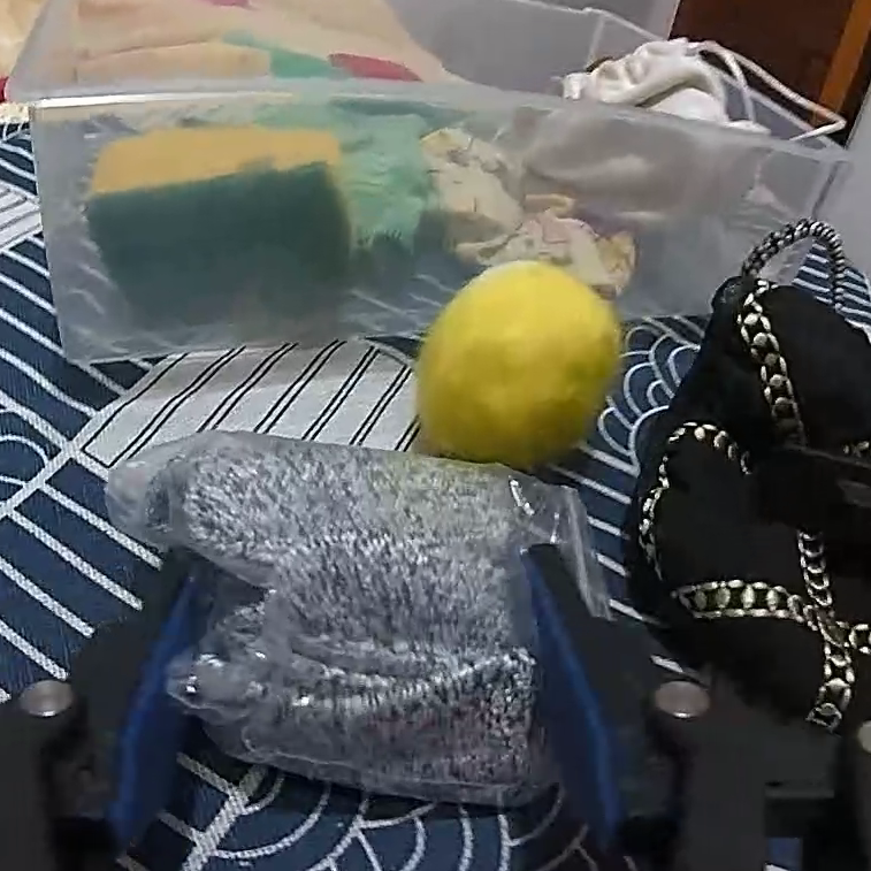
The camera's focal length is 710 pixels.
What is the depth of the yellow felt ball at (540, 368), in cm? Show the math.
Real size ≈ 4.1 cm
Edge pixels: (422, 343), (609, 383)
Size in the image = √((609 - 422)² + (383 - 343)²) = 191 px
Depth = focal length · real size / size in the image = 710 · 4.1 / 191 = 15.2 cm
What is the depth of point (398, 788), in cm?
10.0
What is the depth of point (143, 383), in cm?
16.8
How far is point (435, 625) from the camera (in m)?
0.099
